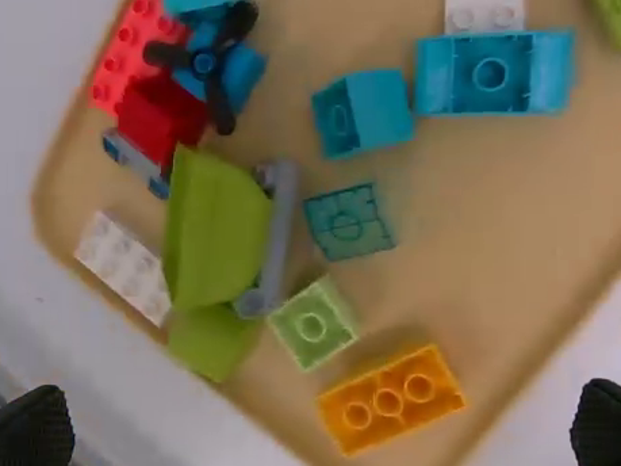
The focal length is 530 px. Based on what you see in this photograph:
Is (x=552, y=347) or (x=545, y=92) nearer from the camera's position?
(x=545, y=92)

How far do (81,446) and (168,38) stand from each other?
243 millimetres

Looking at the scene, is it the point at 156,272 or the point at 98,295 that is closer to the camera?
the point at 156,272

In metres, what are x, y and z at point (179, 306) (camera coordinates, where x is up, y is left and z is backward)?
(-0.030, 0.053, -0.216)

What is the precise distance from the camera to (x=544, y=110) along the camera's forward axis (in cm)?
20.7

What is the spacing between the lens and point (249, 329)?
0.263 meters

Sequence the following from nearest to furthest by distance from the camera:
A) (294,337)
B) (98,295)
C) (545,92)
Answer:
1. (545,92)
2. (294,337)
3. (98,295)

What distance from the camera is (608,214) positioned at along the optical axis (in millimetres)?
223

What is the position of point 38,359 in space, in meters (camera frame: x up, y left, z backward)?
(-0.078, 0.168, -0.329)

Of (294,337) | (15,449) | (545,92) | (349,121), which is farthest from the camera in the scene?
(294,337)

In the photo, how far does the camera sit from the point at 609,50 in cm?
21.5

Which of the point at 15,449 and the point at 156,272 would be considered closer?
the point at 15,449

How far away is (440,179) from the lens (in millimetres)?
241

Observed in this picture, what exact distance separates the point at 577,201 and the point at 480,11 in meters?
0.091

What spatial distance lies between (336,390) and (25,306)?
207mm

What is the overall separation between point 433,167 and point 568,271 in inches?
2.96

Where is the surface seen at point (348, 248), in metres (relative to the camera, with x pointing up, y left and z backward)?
(-0.007, -0.017, -0.241)

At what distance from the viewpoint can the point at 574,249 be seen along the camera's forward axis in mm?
228

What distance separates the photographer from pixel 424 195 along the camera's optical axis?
0.245m

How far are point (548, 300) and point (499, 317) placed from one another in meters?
0.023

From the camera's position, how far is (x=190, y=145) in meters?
0.260

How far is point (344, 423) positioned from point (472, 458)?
6.6cm

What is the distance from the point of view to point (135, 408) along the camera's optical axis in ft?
1.022
